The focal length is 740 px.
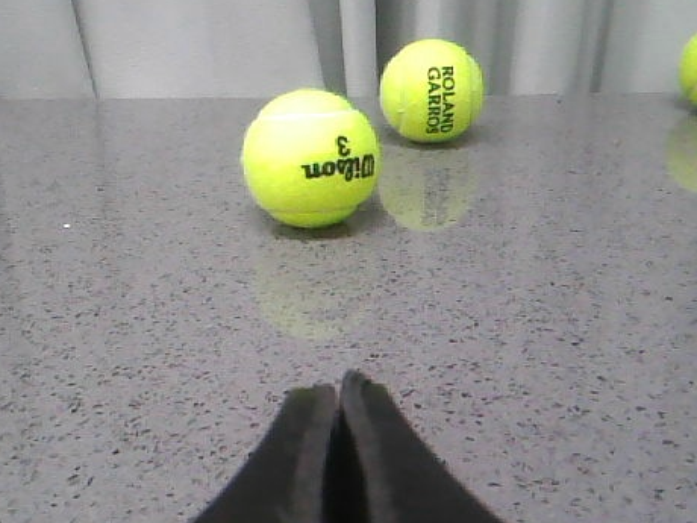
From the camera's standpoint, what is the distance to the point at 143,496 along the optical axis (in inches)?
8.22

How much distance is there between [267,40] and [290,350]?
0.404 meters

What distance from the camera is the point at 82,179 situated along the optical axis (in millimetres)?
451

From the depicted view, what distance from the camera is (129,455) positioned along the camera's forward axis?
0.735 ft

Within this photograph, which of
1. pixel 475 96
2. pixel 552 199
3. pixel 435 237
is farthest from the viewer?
pixel 475 96

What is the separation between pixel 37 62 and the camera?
2.026ft

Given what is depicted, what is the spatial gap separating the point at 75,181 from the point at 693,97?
440 millimetres

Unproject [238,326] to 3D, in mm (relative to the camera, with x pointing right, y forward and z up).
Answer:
(-43, 292, -26)

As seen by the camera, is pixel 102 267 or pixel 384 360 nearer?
pixel 384 360

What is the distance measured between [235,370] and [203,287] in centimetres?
6.9

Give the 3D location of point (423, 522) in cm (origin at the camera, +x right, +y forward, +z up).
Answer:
(0.8, 7.7, -2.7)

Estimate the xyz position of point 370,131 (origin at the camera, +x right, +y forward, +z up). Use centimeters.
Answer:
(1.1, 36.4, 6.4)

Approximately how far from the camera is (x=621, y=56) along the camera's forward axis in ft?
2.122

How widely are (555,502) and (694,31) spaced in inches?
20.81

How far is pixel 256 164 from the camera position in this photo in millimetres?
352

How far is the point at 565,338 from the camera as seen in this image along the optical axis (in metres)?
0.281

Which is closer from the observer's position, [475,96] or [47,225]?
[47,225]

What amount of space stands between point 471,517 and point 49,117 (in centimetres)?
57.8

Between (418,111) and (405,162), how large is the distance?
0.035 meters

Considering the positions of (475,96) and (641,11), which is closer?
(475,96)

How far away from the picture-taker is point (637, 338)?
11.05 inches

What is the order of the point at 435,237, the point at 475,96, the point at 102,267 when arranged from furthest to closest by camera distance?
the point at 475,96 → the point at 435,237 → the point at 102,267

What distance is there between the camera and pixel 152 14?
0.603m
